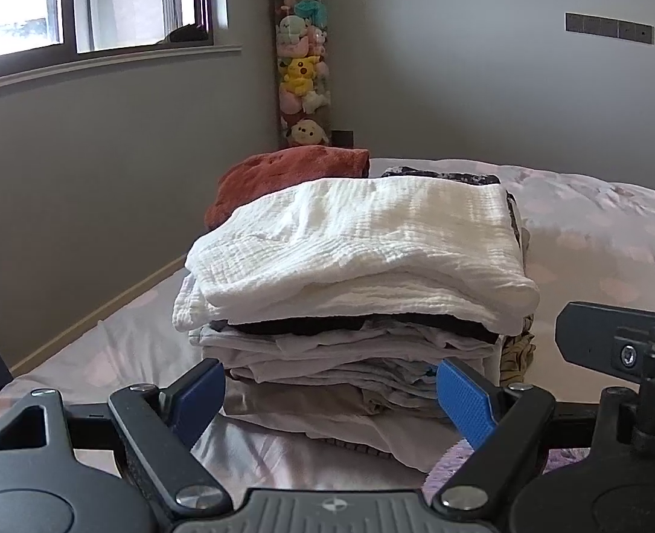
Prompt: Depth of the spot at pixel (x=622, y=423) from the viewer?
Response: 0.08 meters

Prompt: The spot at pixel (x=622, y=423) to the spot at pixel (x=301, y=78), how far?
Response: 2.22 meters

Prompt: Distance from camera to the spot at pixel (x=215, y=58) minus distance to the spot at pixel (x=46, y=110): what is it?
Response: 0.62 meters

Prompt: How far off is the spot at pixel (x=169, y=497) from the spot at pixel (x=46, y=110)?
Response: 1.50 meters

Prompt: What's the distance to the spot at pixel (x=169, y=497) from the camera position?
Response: 0.06 meters

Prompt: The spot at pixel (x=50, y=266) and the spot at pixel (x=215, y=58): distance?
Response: 1.12 meters

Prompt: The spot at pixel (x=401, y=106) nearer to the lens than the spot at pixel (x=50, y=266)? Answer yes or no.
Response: no

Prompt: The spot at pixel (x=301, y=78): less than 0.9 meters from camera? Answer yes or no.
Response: no

